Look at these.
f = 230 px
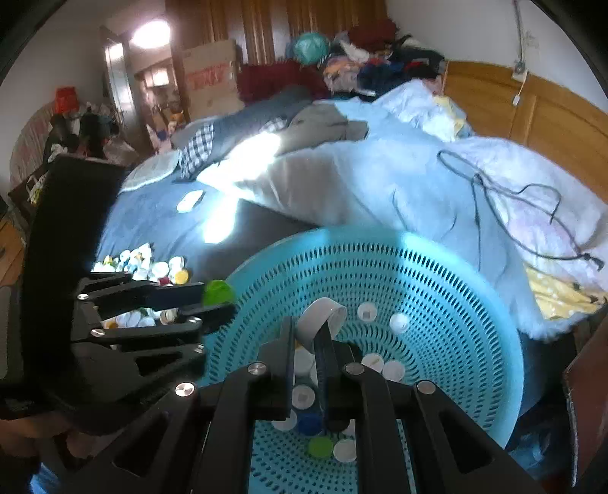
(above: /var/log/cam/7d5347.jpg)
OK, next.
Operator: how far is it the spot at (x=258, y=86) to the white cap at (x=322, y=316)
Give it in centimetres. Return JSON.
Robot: {"result_cm": 168.5}
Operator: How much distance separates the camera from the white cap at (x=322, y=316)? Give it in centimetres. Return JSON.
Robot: {"result_cm": 11.2}
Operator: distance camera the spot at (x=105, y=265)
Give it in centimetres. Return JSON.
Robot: {"result_cm": 43.9}
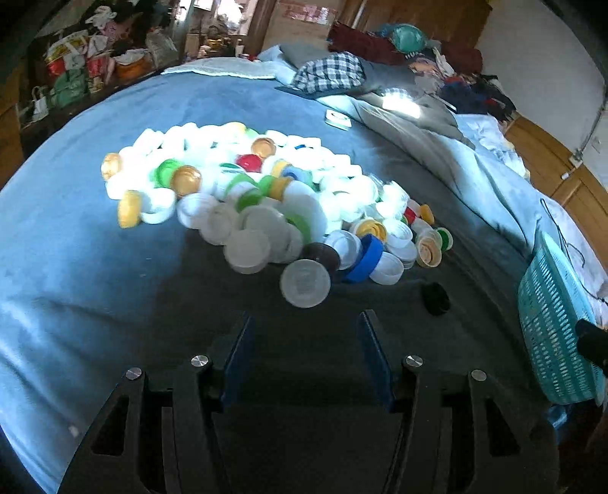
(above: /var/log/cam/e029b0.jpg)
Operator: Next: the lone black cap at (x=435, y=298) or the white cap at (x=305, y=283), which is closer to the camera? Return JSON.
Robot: {"result": "white cap"}
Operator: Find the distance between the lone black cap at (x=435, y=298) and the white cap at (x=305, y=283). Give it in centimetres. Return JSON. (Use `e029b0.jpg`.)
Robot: {"result_cm": 12.3}
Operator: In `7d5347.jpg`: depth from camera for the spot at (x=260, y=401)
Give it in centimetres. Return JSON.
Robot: {"result_cm": 6.6}
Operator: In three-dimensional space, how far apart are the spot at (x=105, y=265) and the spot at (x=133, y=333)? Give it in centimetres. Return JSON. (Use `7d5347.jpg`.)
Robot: {"result_cm": 53.3}
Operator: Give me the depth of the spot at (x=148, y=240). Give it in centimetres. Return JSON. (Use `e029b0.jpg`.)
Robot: {"result_cm": 14.2}
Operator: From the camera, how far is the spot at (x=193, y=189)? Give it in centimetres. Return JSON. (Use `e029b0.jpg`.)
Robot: {"result_cm": 16.8}
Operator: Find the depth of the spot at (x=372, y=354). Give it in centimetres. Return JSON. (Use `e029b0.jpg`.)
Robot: {"result_cm": 9.1}
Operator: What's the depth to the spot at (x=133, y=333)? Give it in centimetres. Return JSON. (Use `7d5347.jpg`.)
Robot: {"result_cm": 9.2}
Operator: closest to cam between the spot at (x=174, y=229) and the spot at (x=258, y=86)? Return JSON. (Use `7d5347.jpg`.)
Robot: {"result": "spot at (x=174, y=229)"}
